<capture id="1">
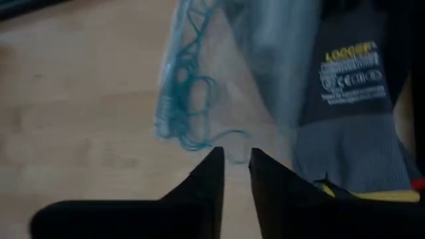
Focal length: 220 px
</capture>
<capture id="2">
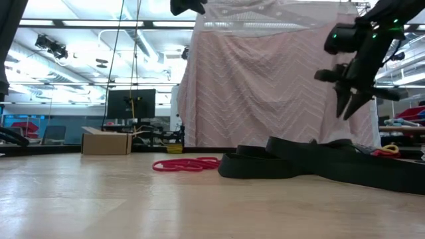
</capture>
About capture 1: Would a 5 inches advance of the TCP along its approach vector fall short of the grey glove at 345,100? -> no
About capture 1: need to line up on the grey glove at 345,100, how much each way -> right: 3.4 inches / up: 0.6 inches
